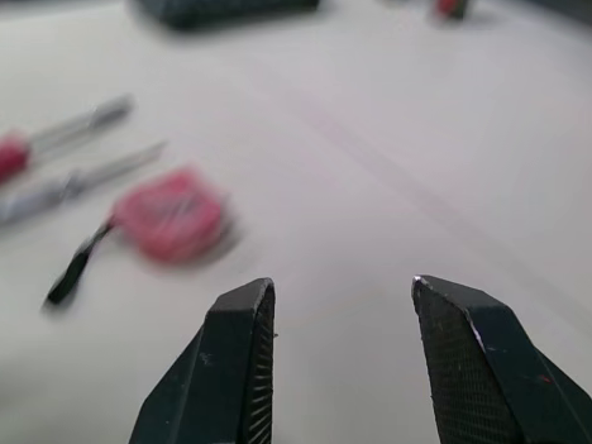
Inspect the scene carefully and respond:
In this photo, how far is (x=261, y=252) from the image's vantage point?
11.24 inches

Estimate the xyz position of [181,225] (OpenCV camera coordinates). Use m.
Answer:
(-0.064, 0.002, 0.277)

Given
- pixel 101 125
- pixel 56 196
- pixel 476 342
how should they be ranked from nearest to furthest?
1. pixel 476 342
2. pixel 56 196
3. pixel 101 125

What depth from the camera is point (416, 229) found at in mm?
304

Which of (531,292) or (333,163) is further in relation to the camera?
(333,163)

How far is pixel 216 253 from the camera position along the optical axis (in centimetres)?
28.3

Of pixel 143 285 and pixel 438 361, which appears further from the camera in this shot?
pixel 143 285

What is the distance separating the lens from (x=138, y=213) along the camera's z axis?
0.284 metres

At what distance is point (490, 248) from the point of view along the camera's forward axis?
0.959ft

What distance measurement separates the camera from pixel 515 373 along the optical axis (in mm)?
62

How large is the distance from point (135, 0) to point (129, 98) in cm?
17.3

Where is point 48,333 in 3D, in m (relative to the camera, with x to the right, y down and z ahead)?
(-0.122, 0.055, 0.239)

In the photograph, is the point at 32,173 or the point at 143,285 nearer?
the point at 143,285

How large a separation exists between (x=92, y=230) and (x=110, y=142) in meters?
0.097

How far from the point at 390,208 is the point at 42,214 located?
0.218 m

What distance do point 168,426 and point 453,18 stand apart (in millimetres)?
615

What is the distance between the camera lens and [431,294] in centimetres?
8.7

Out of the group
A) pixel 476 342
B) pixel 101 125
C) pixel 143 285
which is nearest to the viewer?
pixel 476 342

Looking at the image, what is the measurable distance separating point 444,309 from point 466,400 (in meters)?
0.016

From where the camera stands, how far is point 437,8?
1.908 feet

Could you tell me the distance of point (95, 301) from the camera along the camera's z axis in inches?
10.02

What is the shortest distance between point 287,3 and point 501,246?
0.398m

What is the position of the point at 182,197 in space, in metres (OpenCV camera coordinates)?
(-0.067, -0.014, 0.293)
